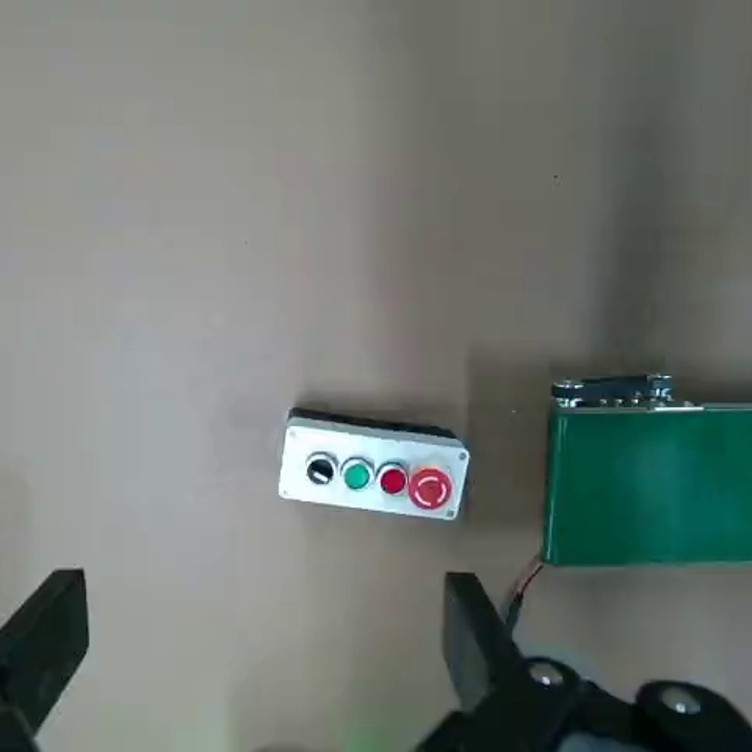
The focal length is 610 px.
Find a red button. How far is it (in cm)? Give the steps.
Location: (430, 484)
Edge pixels: (409, 489), (451, 489)
Size in pixels = 451 - 409 = 42 px
True size ≈ 3.8 cm
Distance from the camera = focal length * true size / size in pixels = 610 * 3.8 / 42 = 55.2 cm
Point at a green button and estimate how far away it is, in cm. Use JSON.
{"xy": [356, 473], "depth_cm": 55.3}
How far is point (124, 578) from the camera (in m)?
0.660
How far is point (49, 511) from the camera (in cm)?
64.4
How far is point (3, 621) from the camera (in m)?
0.672
